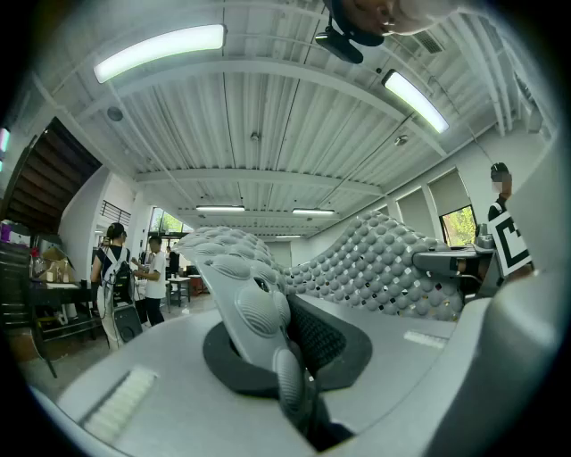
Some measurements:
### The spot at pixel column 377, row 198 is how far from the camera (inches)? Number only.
124.4

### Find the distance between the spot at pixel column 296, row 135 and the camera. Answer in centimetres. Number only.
161.8

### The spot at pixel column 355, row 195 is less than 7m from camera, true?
Yes

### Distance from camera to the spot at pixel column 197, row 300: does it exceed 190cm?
Yes

